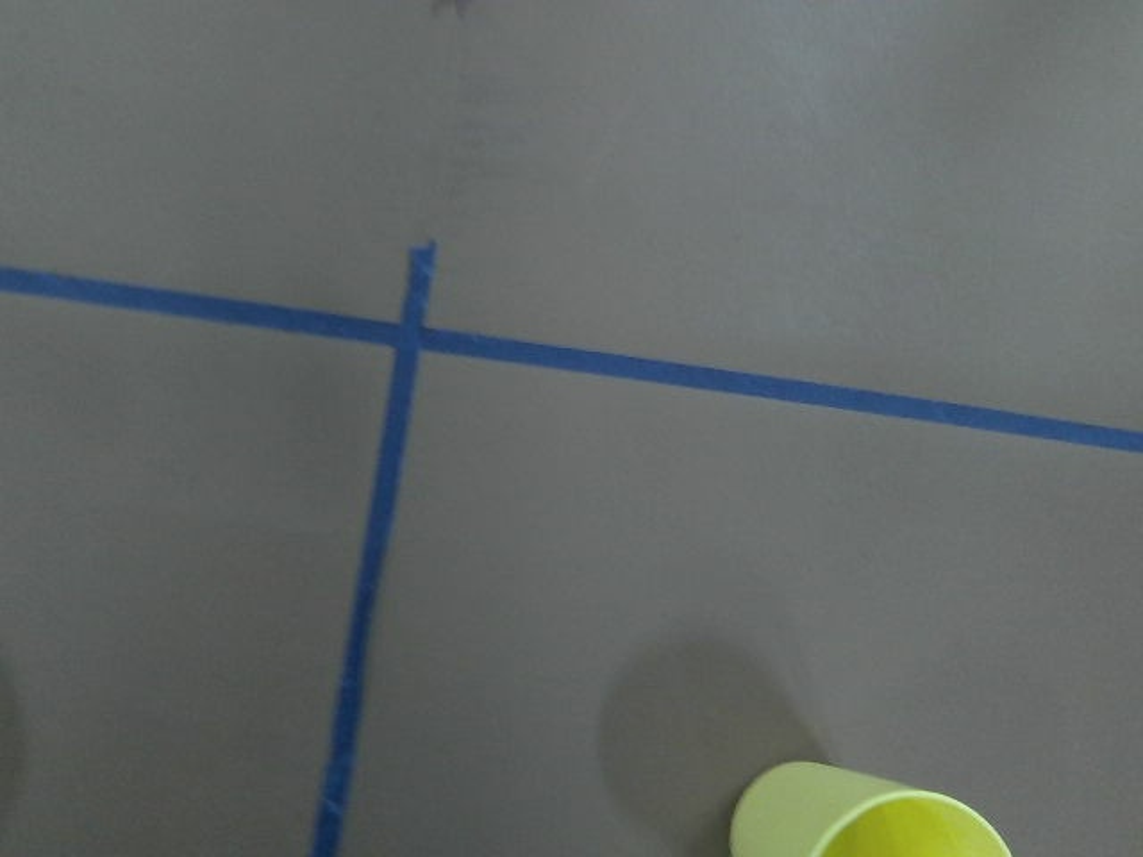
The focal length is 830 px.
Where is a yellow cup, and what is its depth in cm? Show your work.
Location: (804, 811)
Edges: (736, 809), (970, 809)
Span in the image = 970 - 736 = 234 px
Physical span ~ 8.5 cm
Distance = focal length * physical span / span in the image = 830 * 8.5 / 234 = 30.1 cm
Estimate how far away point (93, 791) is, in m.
0.29
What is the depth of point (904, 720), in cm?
34.4
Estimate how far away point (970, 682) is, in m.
0.35
